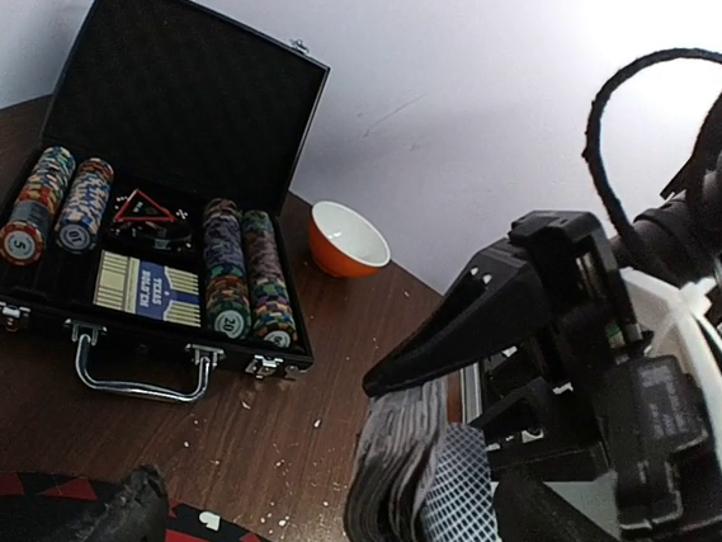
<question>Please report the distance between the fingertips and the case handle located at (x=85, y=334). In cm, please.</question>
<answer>24.6 cm</answer>
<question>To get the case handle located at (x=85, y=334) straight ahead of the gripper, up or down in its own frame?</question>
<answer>down</answer>
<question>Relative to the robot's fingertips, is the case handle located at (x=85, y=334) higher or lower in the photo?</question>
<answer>higher</answer>
